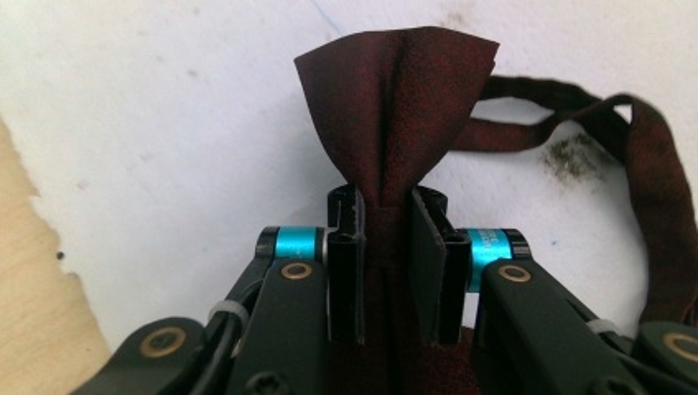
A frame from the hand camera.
The strap at (651, 188) or the spot at pixel (2, 120): which one is nearer the camera?
Answer: strap at (651, 188)
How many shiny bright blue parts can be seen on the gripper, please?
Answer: There are two shiny bright blue parts on the gripper.
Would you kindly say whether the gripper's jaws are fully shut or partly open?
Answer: Partly open
Which is closest to the camera between the spot at pixel (38, 97) and the spot at pixel (392, 35)?
Answer: spot at pixel (392, 35)
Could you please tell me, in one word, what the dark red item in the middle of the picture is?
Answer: Bowtie
